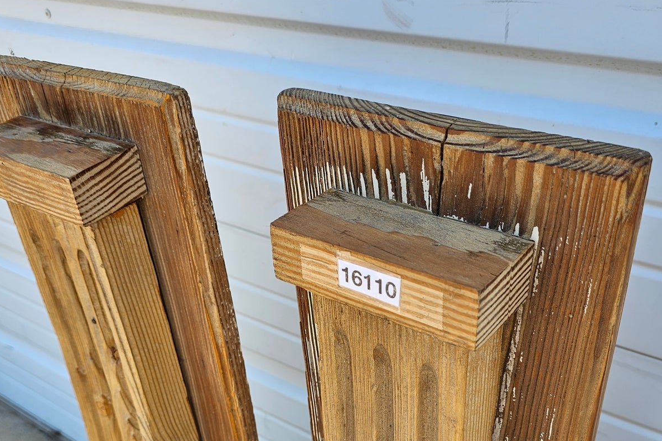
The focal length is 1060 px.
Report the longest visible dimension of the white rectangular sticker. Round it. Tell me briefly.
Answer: Physically, the white rectangular sticker is about 3 cm in length.
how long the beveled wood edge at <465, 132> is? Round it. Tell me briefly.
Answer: The estimated length of the beveled wood edge at <465, 132> is 19 cm.
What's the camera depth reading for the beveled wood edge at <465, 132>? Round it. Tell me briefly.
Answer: The beveled wood edge at <465, 132> has a depth from the camera of 53 cm.
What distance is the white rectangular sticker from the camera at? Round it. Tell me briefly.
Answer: The range from the camera to the white rectangular sticker is 53 cm.
